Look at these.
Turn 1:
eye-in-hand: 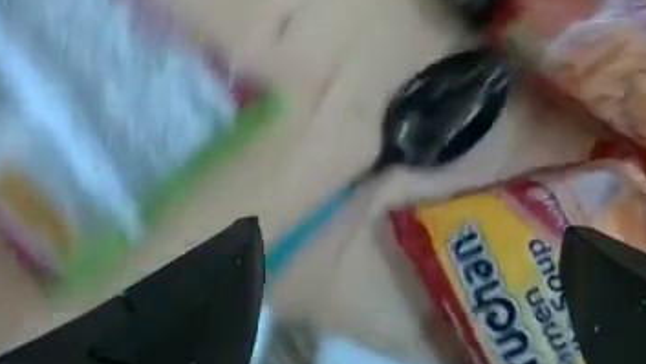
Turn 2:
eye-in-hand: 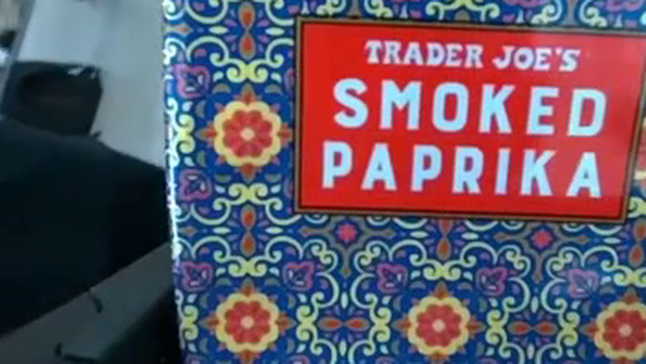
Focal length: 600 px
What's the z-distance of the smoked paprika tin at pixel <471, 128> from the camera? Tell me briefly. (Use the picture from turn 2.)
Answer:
Looks like 6.1 centimetres.
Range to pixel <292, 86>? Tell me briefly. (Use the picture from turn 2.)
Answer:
6.1 centimetres, roughly.
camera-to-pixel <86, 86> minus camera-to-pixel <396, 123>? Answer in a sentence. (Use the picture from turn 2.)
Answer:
Depth difference is 286.5 centimetres.
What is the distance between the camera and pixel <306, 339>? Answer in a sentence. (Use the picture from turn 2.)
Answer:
Pixel <306, 339> sits about 6.9 centimetres away.
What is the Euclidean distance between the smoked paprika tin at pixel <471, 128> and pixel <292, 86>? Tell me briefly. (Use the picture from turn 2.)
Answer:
Just about 1.9 centimetres.
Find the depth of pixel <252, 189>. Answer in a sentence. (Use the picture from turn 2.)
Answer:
It's roughly 6.5 centimetres from the lens.
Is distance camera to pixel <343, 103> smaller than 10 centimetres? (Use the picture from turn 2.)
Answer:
Yes.
